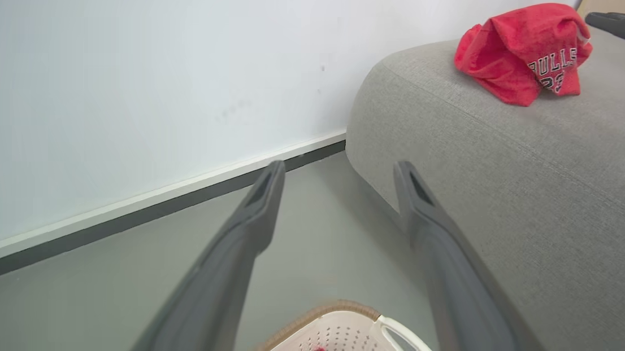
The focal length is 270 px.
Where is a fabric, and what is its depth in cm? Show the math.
Pixel: (529, 47)
Endpoints: (513, 10), (534, 100)
Size in the image = √((534 − 513)² + (100 − 10)²) = 92 px
Real size ≈ 11.9 cm
Distance = focal length × real size / size in the image = 270 × 11.9 / 92 = 34.9 cm
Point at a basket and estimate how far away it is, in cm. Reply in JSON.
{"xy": [343, 326], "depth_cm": 34.8}
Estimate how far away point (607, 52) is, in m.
0.539
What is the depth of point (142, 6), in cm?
35.8
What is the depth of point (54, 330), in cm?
37.8
